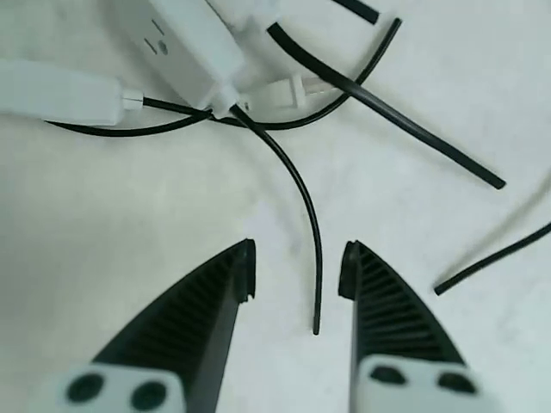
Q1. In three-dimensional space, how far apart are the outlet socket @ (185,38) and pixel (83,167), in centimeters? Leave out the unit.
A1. 8.2

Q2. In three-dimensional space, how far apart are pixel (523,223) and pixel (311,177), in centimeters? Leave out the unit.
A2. 11.3

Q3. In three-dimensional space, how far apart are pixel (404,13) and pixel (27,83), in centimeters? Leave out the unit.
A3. 15.5

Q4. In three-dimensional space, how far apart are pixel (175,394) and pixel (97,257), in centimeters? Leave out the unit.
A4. 14.1

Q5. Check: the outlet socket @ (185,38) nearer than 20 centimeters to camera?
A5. yes

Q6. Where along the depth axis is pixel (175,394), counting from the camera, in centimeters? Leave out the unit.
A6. 7.2

